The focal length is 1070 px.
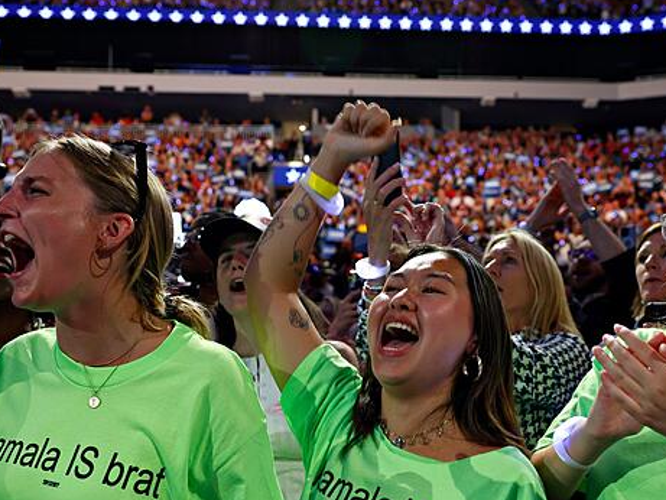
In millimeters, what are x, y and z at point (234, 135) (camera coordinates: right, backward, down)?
(-2441, -27004, -2866)

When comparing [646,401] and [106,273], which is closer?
[646,401]

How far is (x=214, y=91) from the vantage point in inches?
1108

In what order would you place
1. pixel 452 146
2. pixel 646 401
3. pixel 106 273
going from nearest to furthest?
pixel 646 401 < pixel 106 273 < pixel 452 146

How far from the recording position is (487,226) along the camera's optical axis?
21.8 metres

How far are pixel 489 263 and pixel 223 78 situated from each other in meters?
24.9

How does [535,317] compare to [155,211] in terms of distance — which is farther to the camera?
[535,317]

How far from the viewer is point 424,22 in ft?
94.0

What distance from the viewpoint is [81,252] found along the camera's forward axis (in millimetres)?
2053

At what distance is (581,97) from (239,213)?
26.5 meters

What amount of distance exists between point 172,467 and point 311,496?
0.34 m

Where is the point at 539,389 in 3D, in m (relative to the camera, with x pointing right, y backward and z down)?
(0.61, -3.12, 0.41)

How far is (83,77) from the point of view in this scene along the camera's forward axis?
28.0 meters

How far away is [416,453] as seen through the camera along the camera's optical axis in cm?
210

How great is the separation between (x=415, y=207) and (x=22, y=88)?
2574cm

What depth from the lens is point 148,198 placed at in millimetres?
2151

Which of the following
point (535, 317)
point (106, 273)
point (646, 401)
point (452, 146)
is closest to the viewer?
point (646, 401)

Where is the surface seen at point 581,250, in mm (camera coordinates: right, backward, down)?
(1436, -6102, 3)

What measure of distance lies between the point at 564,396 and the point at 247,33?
26.3 meters

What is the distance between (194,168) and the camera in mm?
24558

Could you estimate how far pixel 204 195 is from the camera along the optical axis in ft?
73.4

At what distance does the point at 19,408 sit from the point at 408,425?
2.46ft

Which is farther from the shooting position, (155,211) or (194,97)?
(194,97)
